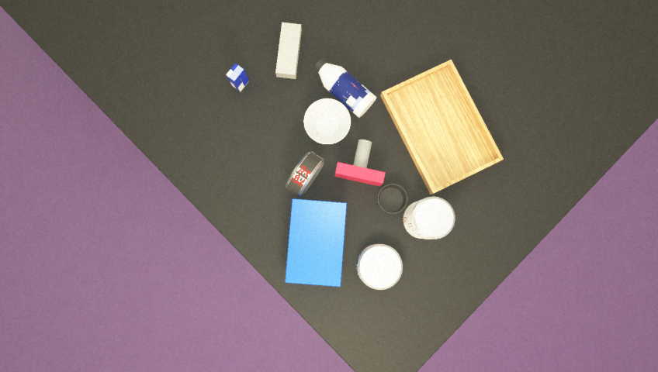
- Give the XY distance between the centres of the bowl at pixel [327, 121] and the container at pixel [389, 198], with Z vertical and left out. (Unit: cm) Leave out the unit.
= 19.4
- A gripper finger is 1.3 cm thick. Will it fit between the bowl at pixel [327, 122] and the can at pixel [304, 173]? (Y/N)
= Y
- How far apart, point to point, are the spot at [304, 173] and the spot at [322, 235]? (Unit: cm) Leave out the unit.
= 11.5
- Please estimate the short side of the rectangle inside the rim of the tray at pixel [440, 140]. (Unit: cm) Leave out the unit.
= 14.0
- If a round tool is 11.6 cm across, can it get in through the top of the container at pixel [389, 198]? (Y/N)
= N
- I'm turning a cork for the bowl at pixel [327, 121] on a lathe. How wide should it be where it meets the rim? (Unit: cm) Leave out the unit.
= 8.7
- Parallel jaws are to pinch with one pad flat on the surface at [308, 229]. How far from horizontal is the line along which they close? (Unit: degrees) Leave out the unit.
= 90
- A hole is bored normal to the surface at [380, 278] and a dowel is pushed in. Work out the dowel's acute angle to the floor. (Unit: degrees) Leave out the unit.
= 90
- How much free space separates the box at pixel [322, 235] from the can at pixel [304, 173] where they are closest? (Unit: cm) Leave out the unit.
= 0.7
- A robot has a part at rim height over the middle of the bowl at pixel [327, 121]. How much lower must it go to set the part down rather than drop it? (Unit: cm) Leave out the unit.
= 3.4
